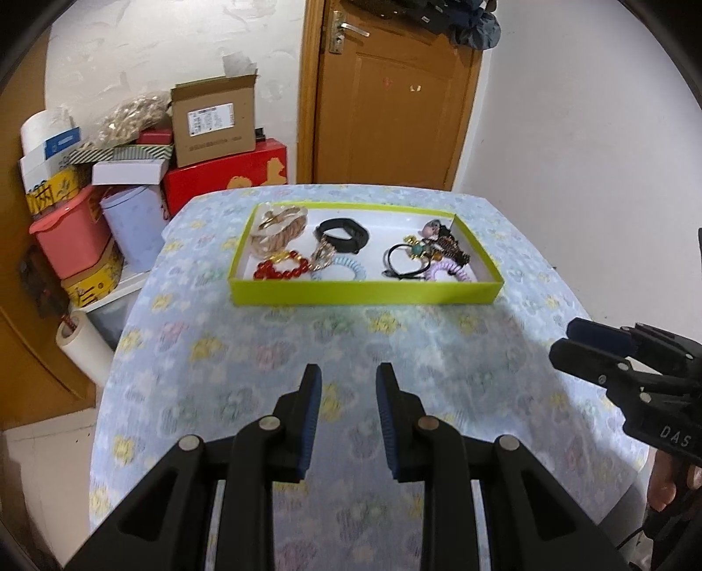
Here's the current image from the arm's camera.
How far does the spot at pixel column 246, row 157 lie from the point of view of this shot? 0.686 meters, roughly.
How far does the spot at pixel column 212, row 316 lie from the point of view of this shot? 0.231 meters, roughly.
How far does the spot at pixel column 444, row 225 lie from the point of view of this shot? 0.353 meters, roughly.
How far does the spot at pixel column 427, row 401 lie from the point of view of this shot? 0.193 meters, roughly.
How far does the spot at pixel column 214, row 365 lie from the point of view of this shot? 0.197 meters, roughly.
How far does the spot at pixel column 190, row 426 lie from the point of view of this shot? 0.158 meters, roughly.
